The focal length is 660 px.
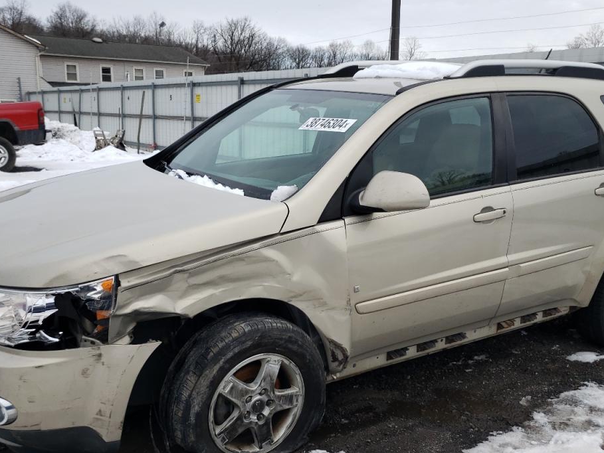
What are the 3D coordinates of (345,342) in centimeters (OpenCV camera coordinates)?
(22, 57, 323)

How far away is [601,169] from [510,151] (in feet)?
2.70

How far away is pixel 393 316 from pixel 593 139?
1958 millimetres

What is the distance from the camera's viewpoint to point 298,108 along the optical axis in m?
3.89

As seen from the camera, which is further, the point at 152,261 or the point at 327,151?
the point at 327,151

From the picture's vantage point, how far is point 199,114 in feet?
63.6

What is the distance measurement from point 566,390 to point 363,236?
1.85m

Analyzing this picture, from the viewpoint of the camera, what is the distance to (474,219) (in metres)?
3.55

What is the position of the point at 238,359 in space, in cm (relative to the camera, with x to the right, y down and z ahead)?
(-28, 58, 285)

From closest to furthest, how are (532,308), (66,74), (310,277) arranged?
1. (310,277)
2. (532,308)
3. (66,74)

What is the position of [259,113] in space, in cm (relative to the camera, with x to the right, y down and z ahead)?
(-27, -71, 420)

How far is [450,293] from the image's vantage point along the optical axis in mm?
3525

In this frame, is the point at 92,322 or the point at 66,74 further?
the point at 66,74

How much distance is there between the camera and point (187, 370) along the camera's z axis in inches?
110

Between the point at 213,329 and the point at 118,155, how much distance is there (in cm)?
1758

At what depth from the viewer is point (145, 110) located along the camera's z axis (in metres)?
22.9

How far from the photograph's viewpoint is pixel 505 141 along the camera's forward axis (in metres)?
3.80

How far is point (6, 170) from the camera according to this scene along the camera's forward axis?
49.2 ft

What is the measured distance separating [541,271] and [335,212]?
1.53 m

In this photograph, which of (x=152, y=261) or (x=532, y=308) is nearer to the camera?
(x=152, y=261)

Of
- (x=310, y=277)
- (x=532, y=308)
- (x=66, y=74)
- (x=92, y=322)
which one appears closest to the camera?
(x=92, y=322)

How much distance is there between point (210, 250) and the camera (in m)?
2.80

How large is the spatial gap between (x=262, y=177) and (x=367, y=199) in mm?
646
